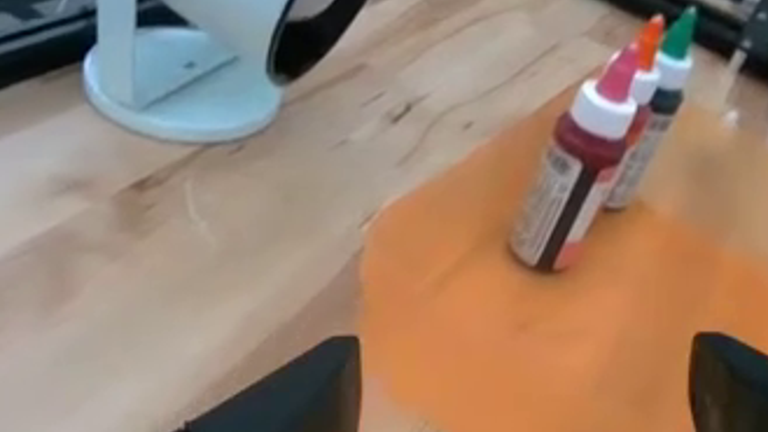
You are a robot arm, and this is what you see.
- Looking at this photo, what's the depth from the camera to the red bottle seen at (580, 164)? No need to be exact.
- 358mm
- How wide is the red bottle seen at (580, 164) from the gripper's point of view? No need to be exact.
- 33mm
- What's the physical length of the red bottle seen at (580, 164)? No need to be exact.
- 117mm
